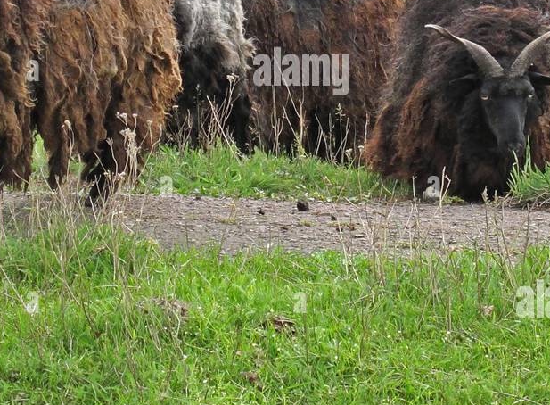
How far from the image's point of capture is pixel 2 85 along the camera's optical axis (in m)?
9.50

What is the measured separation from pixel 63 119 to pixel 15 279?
1957 mm

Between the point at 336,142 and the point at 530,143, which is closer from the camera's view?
the point at 530,143

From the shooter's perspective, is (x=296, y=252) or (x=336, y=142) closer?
(x=296, y=252)

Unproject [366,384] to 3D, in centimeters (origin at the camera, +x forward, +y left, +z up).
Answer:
(719, -45, -89)

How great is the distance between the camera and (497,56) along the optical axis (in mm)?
12392

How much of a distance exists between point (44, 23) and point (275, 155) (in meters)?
3.96

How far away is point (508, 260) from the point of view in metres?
8.26

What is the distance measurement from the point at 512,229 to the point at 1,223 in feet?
10.7

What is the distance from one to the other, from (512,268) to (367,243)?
1301 millimetres

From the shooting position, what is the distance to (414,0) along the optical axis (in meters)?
13.5

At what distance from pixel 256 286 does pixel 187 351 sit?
818 mm

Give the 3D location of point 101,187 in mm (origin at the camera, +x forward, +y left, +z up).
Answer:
(10819, 1285, 110)

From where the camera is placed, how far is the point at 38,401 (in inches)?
284

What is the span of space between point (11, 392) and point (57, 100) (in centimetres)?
313

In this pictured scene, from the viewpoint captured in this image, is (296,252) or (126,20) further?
(126,20)

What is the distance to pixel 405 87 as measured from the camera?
43.1 feet

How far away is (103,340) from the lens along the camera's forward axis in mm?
7542

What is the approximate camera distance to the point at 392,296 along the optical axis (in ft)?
26.1

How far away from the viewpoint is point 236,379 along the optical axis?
24.0 ft

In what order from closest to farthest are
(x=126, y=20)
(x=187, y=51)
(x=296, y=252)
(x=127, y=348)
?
(x=127, y=348) < (x=296, y=252) < (x=126, y=20) < (x=187, y=51)

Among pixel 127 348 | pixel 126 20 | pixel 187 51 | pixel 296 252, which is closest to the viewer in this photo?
pixel 127 348

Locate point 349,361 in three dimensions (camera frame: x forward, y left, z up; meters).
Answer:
(7.40, -0.38, -0.80)
